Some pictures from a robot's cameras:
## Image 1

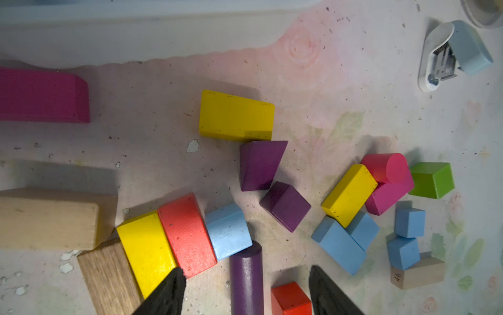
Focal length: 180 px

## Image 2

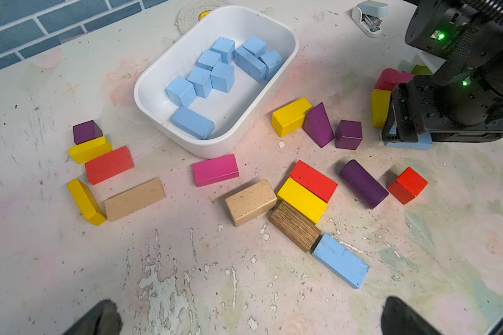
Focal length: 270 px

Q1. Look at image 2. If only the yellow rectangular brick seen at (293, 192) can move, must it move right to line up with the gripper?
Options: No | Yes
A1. No

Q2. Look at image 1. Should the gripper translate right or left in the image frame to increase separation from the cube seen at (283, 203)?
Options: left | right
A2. left

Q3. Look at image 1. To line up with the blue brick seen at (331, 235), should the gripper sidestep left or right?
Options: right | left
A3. right

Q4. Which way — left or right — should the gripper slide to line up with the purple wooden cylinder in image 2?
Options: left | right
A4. right

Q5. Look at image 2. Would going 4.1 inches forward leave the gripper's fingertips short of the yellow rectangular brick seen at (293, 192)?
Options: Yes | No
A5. Yes

